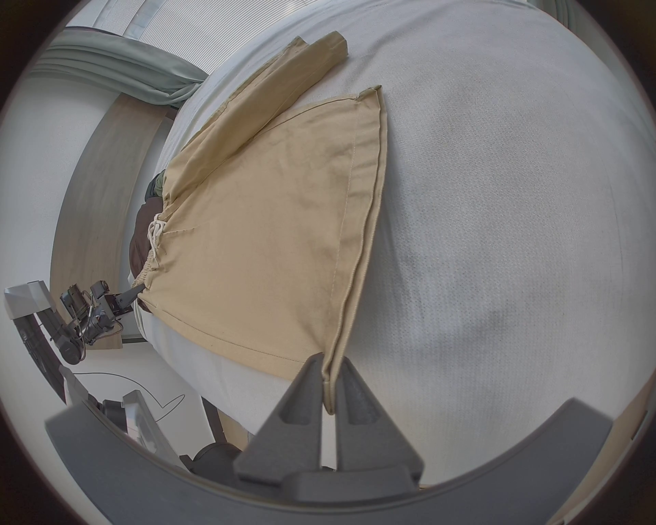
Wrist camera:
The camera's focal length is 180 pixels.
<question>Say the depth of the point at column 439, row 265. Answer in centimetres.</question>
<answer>About 10.0 centimetres</answer>
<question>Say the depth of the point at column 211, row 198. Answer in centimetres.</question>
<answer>About 23.0 centimetres</answer>
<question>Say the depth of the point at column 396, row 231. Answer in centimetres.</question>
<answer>About 11.5 centimetres</answer>
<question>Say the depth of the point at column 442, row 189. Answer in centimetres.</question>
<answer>About 10.1 centimetres</answer>
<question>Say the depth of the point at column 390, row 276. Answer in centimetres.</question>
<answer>About 11.4 centimetres</answer>
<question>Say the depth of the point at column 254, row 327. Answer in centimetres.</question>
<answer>About 15.8 centimetres</answer>
